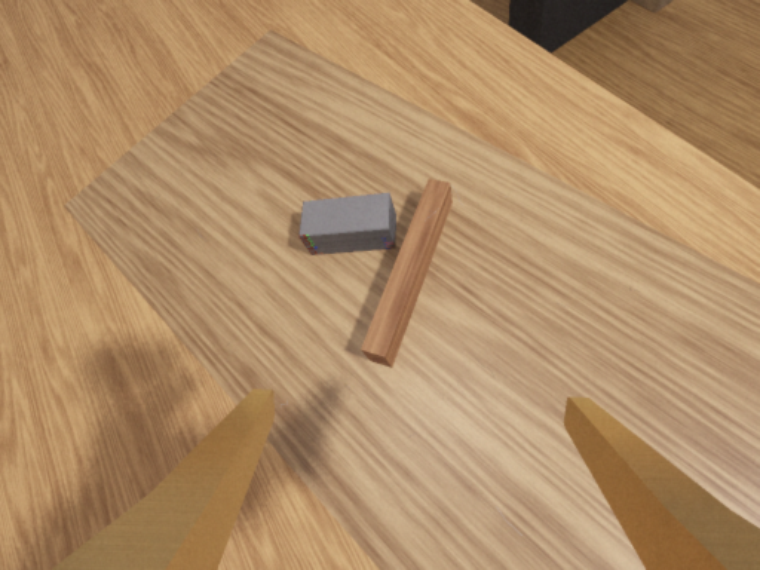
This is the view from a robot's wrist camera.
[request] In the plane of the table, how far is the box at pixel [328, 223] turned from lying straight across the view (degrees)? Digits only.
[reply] 2
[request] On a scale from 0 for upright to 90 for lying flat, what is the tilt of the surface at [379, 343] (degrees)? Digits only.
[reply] 89
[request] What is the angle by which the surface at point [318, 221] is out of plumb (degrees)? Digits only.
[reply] 90
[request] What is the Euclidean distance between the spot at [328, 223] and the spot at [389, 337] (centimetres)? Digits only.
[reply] 9.3
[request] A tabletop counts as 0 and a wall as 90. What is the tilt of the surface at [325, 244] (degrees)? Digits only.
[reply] 90
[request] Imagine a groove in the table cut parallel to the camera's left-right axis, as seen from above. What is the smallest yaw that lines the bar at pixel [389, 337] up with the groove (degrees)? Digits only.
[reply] 69
